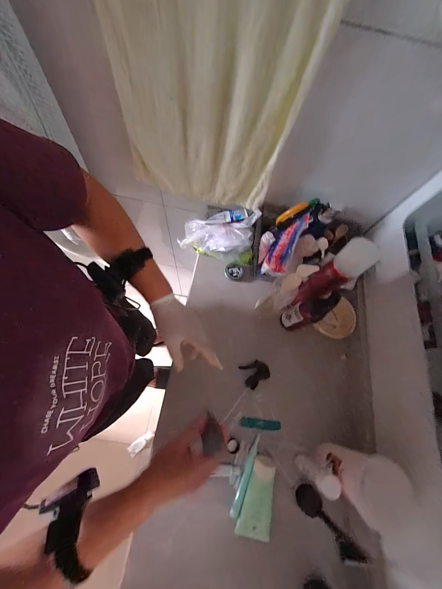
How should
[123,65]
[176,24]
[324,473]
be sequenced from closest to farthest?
[176,24] < [324,473] < [123,65]

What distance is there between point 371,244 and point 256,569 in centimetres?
65.3

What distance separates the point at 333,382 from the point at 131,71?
773 mm

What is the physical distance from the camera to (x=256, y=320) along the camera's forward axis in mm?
558

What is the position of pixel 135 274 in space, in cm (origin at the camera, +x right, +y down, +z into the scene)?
(-15.0, -3.6, 38.2)

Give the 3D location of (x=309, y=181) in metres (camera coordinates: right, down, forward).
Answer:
(0.213, -0.274, 0.525)

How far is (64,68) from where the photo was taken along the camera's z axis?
39.5 centimetres

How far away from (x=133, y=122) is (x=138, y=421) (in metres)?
1.289

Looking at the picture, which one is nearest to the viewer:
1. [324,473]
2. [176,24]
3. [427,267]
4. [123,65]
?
[176,24]

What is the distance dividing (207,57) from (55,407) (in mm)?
584

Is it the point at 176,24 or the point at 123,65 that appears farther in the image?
the point at 123,65

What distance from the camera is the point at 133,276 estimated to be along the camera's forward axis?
1.251 ft

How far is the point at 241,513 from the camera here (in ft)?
1.400

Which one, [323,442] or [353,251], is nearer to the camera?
[353,251]

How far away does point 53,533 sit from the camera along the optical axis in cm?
27.6

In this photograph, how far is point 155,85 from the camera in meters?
0.458

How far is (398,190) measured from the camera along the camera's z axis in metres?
0.469

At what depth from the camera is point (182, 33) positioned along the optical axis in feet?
1.102

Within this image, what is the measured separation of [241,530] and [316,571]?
15.7 centimetres

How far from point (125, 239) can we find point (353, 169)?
0.498m

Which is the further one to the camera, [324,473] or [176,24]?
[324,473]

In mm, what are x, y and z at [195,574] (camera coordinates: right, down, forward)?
(-49, 551, 427)

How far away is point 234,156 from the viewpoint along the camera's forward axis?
17.41 inches
